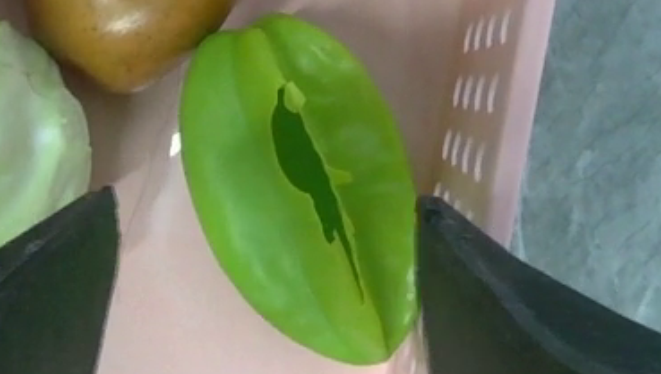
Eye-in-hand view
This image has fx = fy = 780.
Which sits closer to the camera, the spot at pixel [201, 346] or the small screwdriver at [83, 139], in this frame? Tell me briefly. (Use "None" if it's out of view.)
None
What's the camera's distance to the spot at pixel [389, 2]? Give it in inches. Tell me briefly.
The spot at pixel [389, 2] lies at roughly 9.1 inches from the camera.
